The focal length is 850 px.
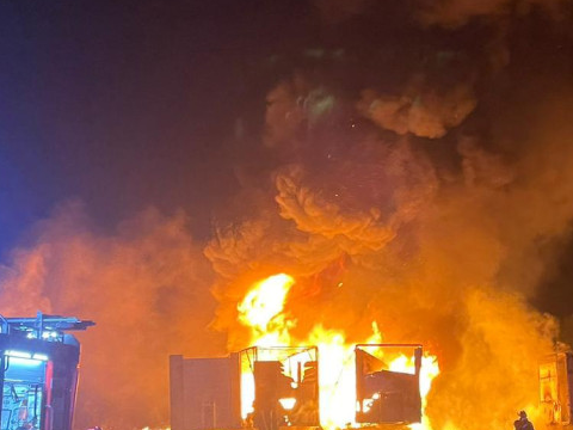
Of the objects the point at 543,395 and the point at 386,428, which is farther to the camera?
the point at 543,395

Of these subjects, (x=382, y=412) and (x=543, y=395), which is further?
(x=543, y=395)

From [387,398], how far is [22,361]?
45.3ft

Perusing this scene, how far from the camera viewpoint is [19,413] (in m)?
10.8

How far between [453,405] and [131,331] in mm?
11825

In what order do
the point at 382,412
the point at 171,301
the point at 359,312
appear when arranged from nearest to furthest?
the point at 382,412 → the point at 359,312 → the point at 171,301

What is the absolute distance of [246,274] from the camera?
2806 cm

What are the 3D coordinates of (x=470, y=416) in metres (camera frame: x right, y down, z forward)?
(6.16, 6.73, 27.60)

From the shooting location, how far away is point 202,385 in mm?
22400

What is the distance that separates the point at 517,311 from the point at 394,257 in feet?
18.2

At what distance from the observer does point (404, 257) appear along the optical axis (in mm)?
27316

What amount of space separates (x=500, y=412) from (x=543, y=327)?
3.79 meters

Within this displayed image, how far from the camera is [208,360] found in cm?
2244

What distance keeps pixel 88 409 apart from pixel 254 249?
8.87 meters

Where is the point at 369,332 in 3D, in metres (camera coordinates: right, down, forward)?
(2.57, 3.65, 25.84)

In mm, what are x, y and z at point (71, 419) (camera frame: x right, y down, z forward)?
(-2858, 2737, 11350)

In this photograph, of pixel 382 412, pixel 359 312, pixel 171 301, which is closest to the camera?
pixel 382 412

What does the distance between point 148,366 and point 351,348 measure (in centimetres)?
1012

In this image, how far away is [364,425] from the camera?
22.2 m

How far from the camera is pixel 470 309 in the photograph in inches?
1129

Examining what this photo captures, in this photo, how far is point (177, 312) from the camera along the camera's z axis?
3142 cm

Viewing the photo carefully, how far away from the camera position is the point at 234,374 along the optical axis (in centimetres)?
2250

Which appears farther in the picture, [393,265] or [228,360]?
[393,265]
